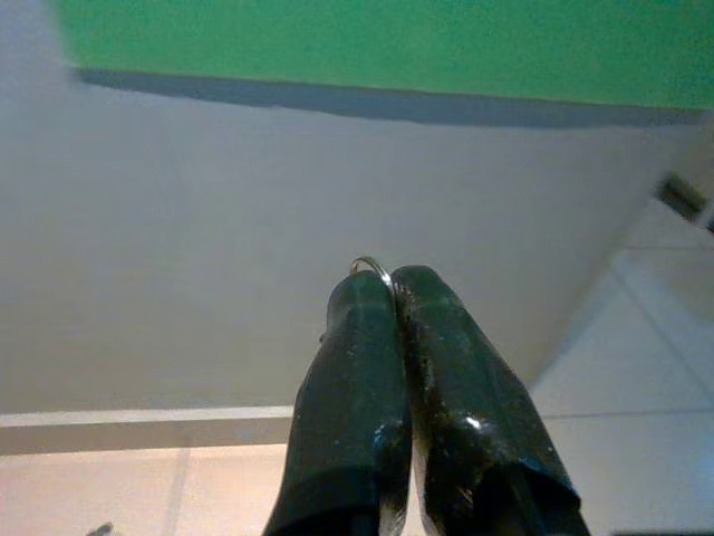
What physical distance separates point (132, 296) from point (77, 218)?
12.2 cm

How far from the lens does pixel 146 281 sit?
519 millimetres

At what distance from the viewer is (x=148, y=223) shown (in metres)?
0.460

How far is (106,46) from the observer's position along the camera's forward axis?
33.4 cm

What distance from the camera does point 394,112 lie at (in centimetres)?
38.8

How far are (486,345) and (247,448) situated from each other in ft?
2.555

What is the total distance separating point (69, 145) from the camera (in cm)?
39.1

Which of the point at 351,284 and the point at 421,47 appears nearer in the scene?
the point at 351,284

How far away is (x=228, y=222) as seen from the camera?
0.465 m

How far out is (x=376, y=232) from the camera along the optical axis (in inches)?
19.19

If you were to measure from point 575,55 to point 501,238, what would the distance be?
0.670 ft

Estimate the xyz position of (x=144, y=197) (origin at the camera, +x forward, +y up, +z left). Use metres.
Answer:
(0.436, 0.064, 0.206)

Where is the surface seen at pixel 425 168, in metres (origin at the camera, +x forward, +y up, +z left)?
(0.432, 0.091, -0.065)

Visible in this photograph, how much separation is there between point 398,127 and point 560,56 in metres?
0.140

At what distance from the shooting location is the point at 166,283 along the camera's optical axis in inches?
20.56

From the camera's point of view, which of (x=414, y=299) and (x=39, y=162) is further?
(x=39, y=162)

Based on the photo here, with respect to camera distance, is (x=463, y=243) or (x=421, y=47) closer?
(x=421, y=47)

